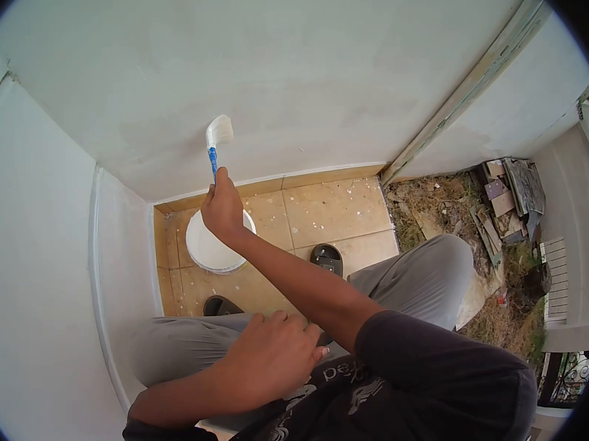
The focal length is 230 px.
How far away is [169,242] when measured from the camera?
0.711m

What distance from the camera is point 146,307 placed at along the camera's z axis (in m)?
0.494

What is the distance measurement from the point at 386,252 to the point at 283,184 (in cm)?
45.2

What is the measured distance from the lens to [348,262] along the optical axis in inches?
30.20

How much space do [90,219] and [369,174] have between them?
91.3cm

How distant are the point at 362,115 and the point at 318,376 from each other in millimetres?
560

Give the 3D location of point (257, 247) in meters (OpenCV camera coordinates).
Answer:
(-0.062, 0.045, 0.376)

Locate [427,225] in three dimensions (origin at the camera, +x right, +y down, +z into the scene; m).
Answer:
(0.659, 0.022, 0.982)

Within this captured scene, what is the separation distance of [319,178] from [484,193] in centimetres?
120.8

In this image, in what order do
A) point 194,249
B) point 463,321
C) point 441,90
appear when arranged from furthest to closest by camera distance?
point 463,321, point 194,249, point 441,90

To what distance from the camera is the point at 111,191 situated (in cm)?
42.4

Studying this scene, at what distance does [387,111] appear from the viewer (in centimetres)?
49.2

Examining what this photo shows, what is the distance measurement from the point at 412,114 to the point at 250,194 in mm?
577

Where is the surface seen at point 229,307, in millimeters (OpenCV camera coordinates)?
(-196, 269, 639)

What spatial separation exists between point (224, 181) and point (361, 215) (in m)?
0.576

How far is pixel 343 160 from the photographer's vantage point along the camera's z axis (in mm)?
729

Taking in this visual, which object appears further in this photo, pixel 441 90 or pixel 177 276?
pixel 177 276

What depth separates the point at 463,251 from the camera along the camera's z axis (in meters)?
0.379

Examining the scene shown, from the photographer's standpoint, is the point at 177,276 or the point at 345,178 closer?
the point at 177,276

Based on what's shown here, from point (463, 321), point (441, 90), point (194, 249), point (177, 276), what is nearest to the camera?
point (441, 90)

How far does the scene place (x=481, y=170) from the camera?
1.186 metres

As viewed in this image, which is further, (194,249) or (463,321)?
(463,321)

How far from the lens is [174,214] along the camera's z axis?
0.740 metres
